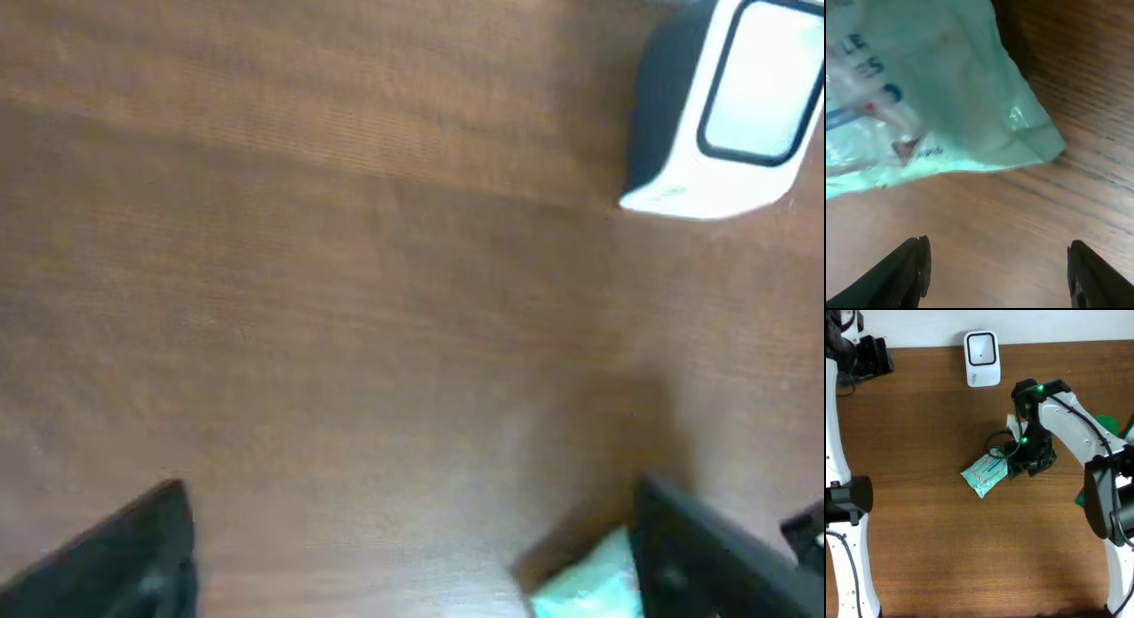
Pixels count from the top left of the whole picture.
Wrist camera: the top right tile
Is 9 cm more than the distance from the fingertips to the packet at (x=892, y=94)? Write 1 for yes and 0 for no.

1

